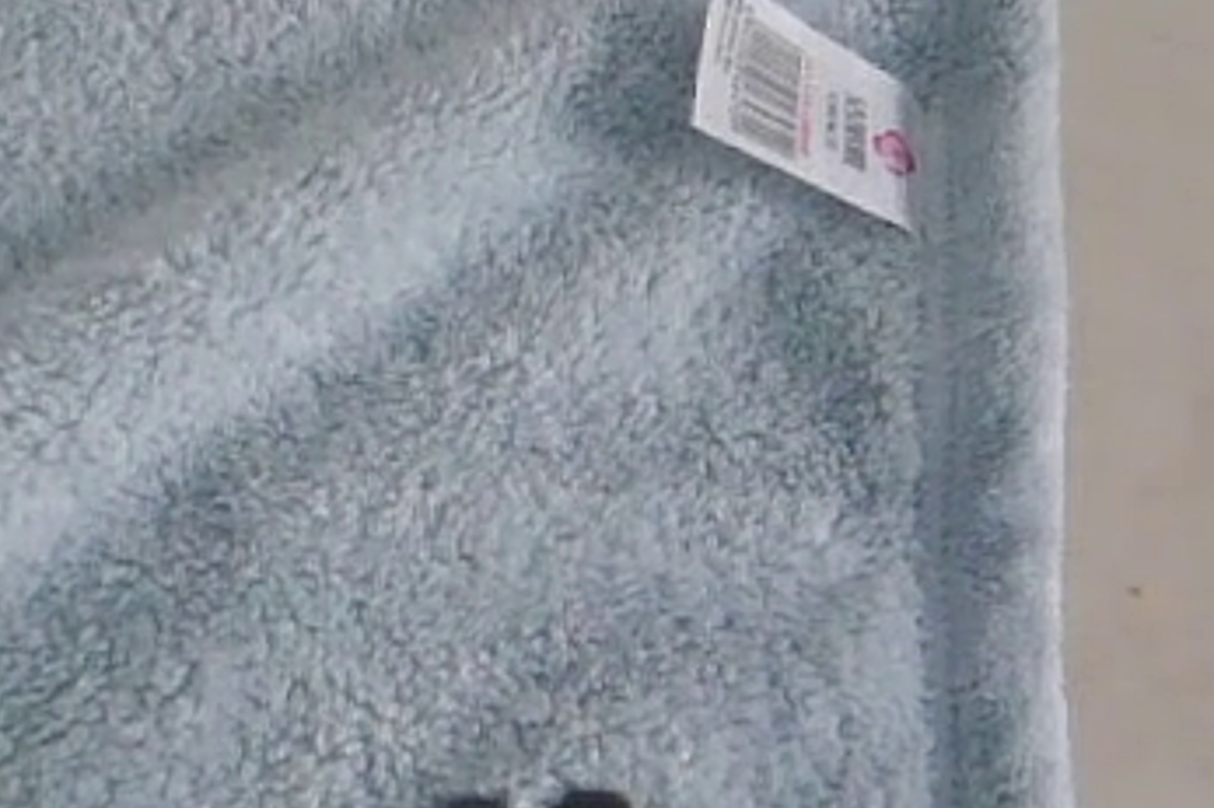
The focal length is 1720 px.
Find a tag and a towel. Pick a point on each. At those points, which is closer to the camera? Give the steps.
Tag: pixel (806, 106), depth: about 26.9 cm
Towel: pixel (134, 390), depth: about 24.0 cm
Depths: 24.0 < 26.9
Answer: towel
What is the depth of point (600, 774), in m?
0.23
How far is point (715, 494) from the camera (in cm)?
24.7
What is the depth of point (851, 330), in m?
0.26
